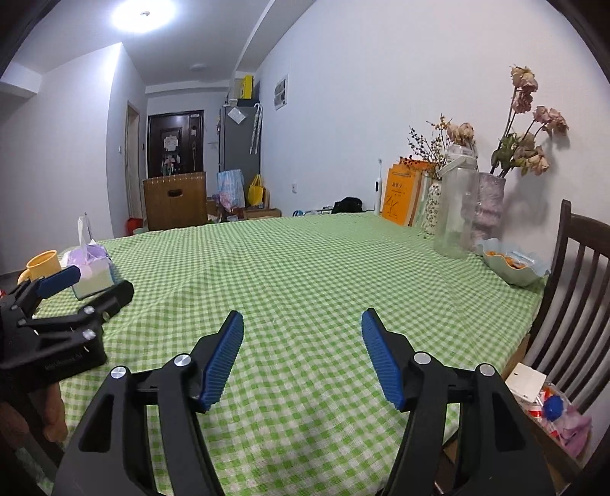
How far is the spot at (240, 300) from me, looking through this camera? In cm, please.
35

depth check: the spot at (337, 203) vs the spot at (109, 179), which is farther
spot at (109, 179)

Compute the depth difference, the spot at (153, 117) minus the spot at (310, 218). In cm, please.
248

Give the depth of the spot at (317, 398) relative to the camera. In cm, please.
19

